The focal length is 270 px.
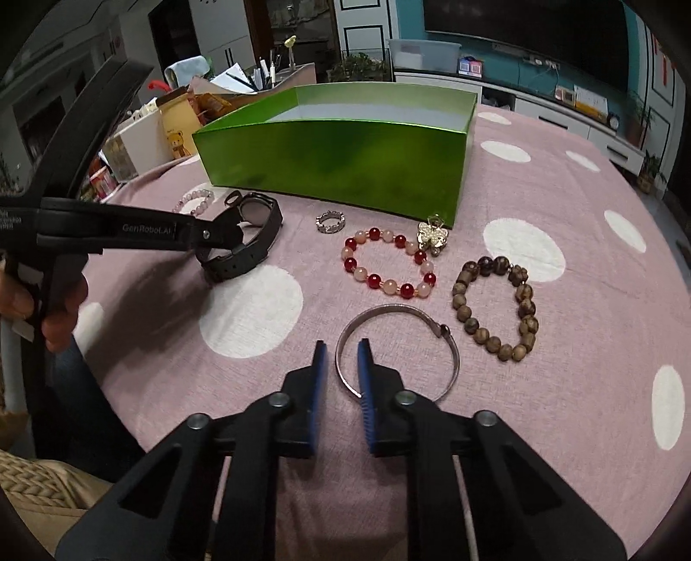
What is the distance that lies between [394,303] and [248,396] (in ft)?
0.305

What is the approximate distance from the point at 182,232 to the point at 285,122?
0.387 ft

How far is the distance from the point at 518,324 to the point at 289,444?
13.2 cm

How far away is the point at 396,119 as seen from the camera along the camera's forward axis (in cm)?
31.0

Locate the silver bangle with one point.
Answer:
(399, 352)

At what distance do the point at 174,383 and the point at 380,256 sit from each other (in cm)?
15.1

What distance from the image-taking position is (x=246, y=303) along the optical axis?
158 mm

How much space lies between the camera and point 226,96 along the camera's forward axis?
16.25 inches

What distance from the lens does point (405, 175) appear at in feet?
0.546

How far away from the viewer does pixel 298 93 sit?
13.26 inches

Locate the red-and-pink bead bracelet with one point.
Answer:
[388,266]

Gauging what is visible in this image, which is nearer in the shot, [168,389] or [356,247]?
[168,389]

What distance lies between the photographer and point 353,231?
7.50 inches

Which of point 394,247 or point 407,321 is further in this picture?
point 394,247

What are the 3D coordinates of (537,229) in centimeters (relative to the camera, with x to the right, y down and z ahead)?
(16.2, -4.2, 17.3)

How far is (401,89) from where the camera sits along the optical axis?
27.3cm

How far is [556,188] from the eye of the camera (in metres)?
0.212

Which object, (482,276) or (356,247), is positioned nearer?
(482,276)

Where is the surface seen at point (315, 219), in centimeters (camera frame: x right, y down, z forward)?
(-2.0, -4.8, 20.5)
